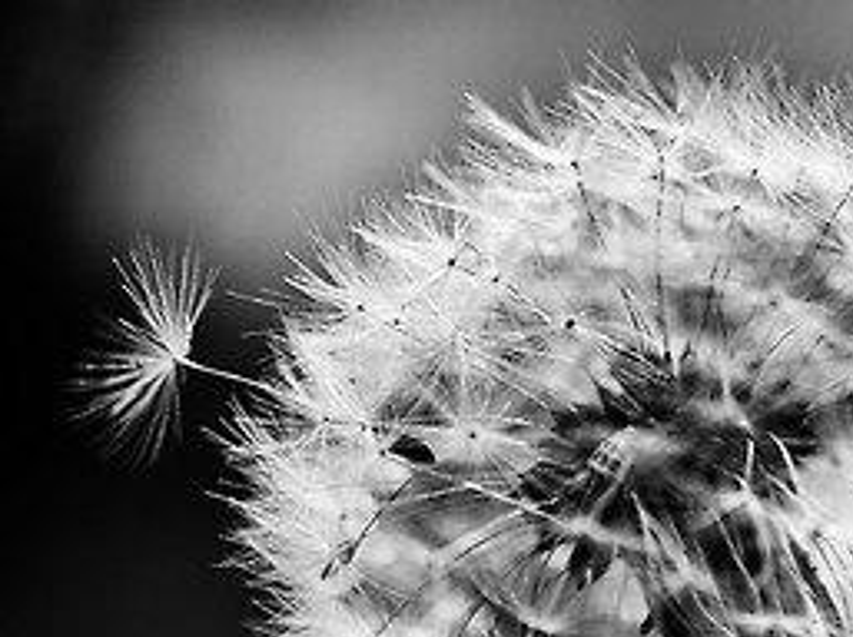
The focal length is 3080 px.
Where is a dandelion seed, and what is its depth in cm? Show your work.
Location: (144, 353)
Edge pixels: (117, 452), (174, 253)
Size in pixels = sqrt((174 - 117)^2 + (452 - 253)^2) = 207 px
Real size ≈ 1.1 cm
Distance from the camera = focal length * real size / size in pixels = 3080 * 1.1 / 207 = 16.4 cm
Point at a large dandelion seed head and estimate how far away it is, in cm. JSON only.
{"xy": [655, 446], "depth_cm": 15.2}
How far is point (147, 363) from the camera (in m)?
0.166
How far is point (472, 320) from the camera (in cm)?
16.0
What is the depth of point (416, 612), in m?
0.160
